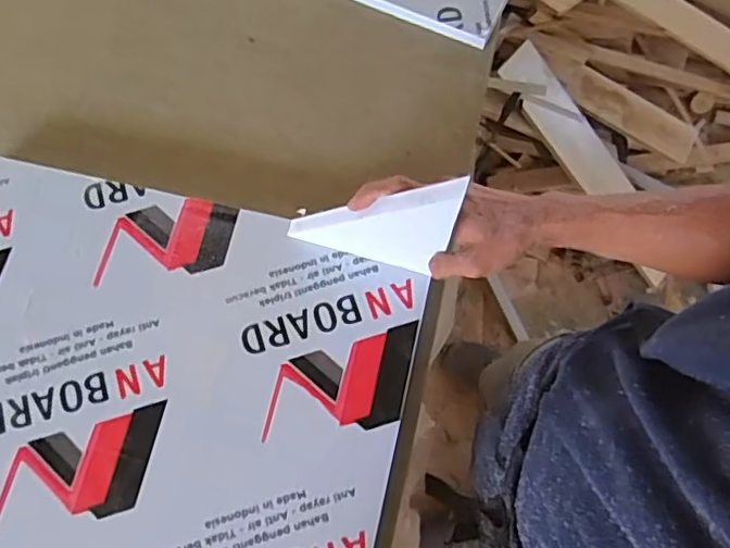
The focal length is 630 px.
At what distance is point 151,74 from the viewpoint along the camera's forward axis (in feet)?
2.390

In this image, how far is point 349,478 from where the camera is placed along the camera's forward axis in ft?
1.853

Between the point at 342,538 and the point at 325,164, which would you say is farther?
the point at 325,164

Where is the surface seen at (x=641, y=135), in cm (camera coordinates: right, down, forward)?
(58.6, -29.4, 134.2)

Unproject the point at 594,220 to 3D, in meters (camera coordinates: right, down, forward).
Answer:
(0.186, -0.044, 0.513)

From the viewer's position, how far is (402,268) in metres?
0.620

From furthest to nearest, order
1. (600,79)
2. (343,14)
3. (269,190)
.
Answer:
(600,79), (343,14), (269,190)

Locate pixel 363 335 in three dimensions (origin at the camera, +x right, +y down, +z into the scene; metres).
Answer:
(-0.002, 0.058, 0.602)

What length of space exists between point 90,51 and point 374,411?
1.729 ft

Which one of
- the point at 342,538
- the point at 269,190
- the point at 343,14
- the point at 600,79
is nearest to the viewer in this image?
the point at 342,538

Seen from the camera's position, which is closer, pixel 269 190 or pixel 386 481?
pixel 386 481

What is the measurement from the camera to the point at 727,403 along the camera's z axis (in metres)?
0.345

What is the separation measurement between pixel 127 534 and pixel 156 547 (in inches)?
1.12

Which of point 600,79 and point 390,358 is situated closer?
point 390,358

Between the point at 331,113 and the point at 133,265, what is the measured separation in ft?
0.909

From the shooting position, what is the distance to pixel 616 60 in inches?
52.92

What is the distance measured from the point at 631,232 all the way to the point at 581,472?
196 millimetres

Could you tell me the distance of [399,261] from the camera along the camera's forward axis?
616 millimetres

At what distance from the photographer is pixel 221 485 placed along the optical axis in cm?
55.9

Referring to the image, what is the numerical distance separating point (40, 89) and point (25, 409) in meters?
0.363

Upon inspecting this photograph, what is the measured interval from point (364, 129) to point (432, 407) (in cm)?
78.3

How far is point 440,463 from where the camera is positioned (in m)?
1.312

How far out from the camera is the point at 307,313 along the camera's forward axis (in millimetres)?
608
